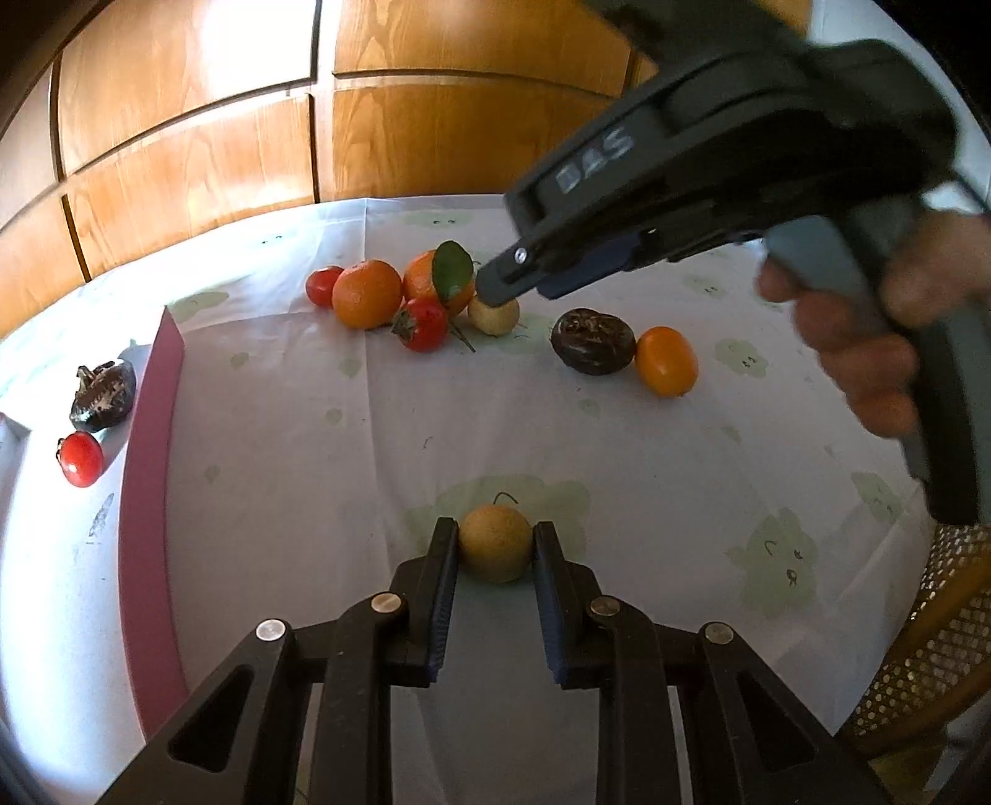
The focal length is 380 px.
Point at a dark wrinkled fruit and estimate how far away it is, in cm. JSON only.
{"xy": [593, 342], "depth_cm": 18.3}
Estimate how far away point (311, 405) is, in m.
0.156
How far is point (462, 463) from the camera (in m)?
0.147
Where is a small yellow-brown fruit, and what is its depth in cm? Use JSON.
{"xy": [494, 542], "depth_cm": 10.5}
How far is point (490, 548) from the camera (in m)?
0.105
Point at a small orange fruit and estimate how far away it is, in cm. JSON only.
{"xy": [666, 361], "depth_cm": 17.7}
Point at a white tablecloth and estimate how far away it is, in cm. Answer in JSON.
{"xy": [372, 446], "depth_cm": 14.6}
